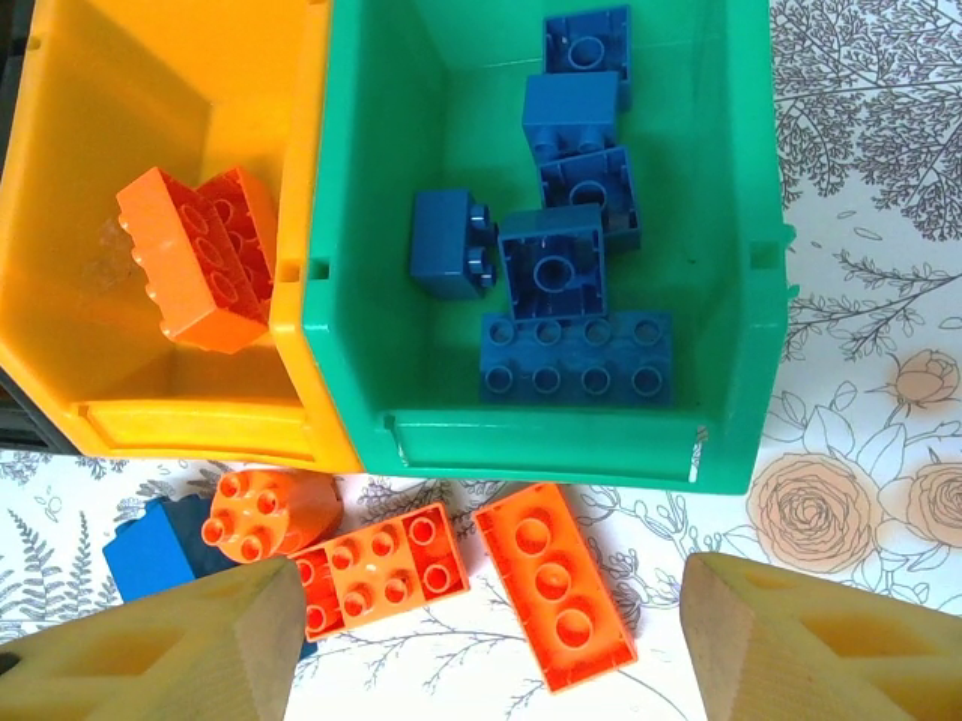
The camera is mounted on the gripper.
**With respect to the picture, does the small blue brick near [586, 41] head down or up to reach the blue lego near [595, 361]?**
down

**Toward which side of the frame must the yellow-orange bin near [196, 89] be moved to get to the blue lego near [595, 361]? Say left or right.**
right

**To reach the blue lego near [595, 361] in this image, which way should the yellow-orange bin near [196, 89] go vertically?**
down

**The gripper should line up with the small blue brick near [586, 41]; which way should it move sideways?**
right

